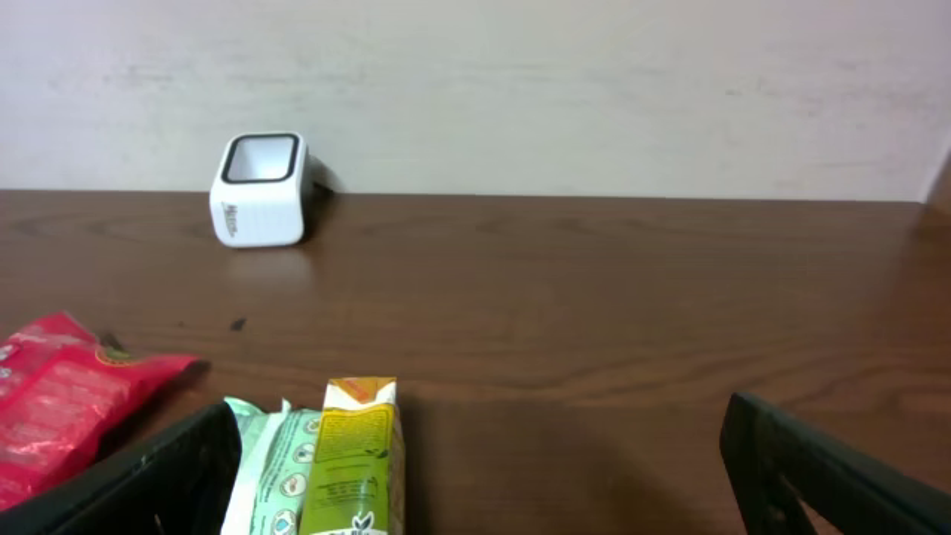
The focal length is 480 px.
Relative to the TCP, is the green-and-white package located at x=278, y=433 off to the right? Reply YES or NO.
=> NO.
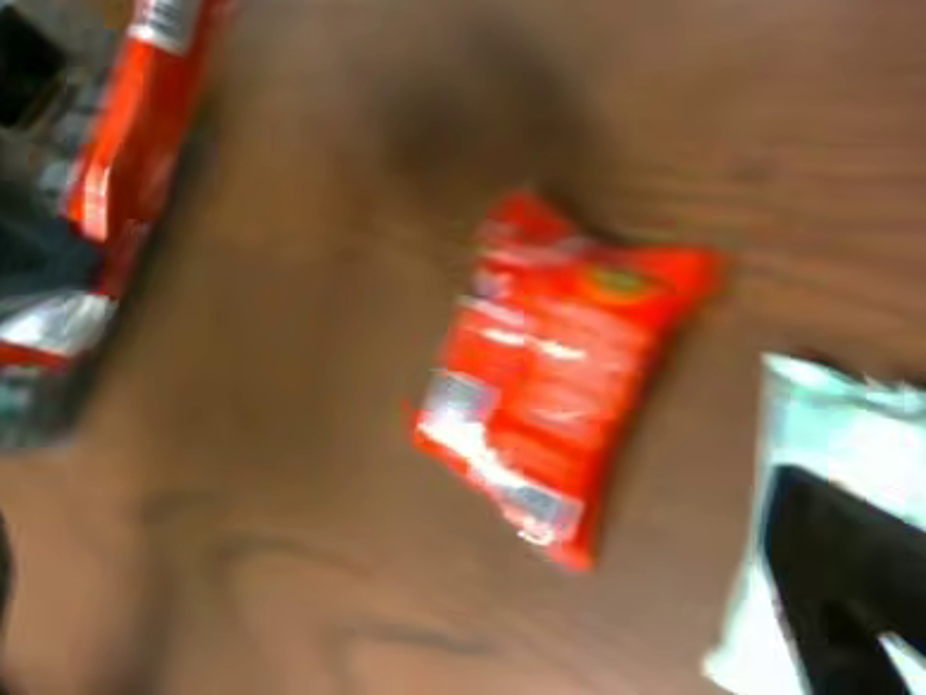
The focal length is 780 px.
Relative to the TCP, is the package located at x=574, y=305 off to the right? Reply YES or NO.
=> YES.
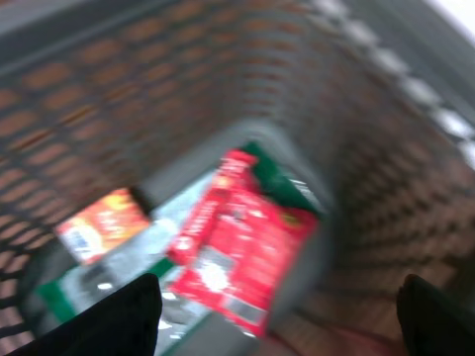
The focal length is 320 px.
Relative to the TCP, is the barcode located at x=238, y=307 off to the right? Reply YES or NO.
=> NO.
